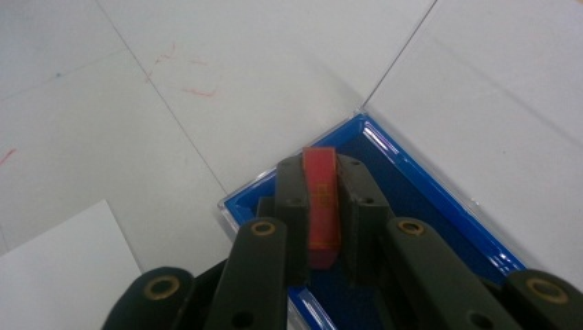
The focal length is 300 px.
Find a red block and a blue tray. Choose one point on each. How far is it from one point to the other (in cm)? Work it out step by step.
Red block: at (318, 157), depth ≈ 10.9 cm
Blue tray: at (334, 305), depth ≈ 11.1 cm
Gap across the image ≈ 5.6 cm
Depth gap = 11.1 − 10.9 = 0.2 cm
Distance = √(gap across the image² + depth gap²) = √(5.6² + 0.2²) = 5.6 cm
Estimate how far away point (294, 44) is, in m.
0.195
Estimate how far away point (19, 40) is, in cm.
18.6
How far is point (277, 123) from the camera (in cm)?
16.6
